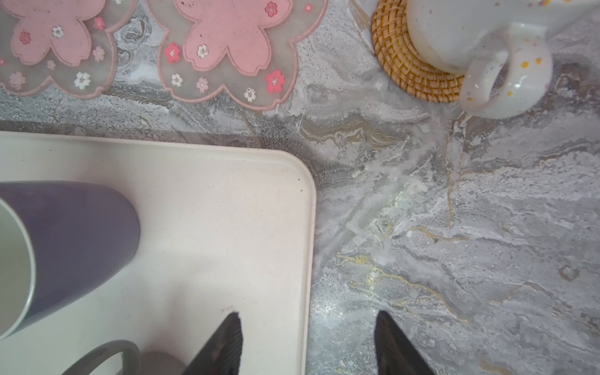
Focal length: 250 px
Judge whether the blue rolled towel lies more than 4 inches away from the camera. no blue rolled towel in view
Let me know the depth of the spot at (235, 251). 8.6 inches
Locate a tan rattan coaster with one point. (400, 56)
